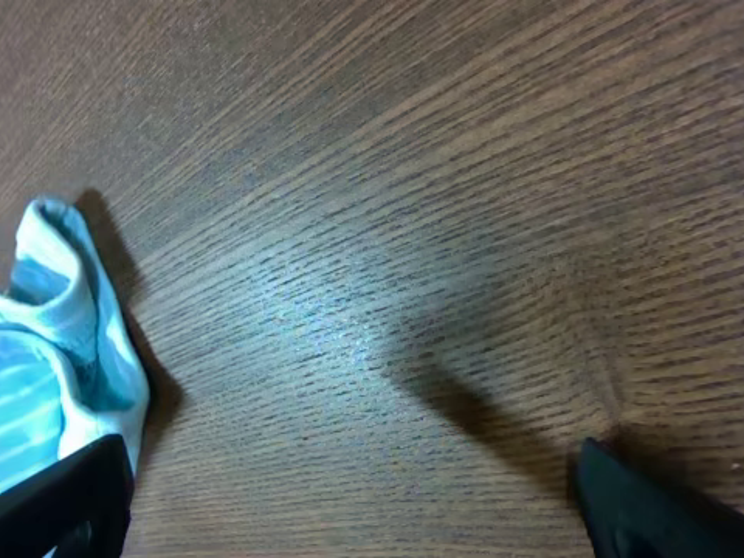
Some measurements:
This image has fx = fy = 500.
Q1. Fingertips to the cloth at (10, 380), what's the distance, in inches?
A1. Around 6.2 in

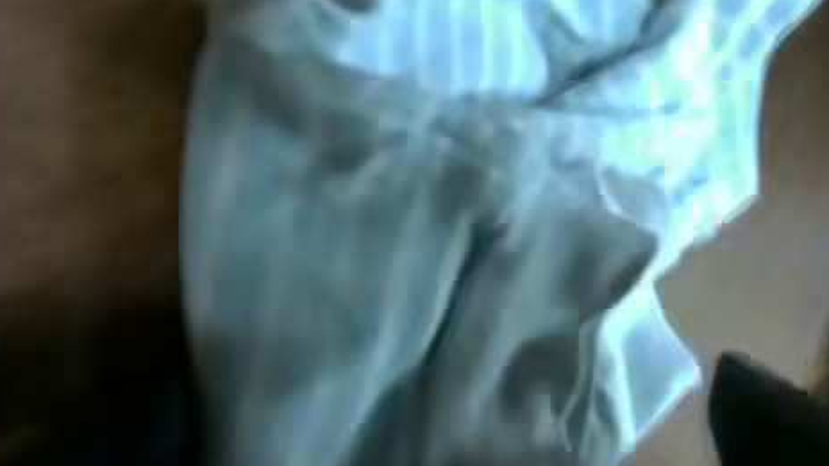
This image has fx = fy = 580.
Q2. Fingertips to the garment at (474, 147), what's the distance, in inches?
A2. Around 1.6 in

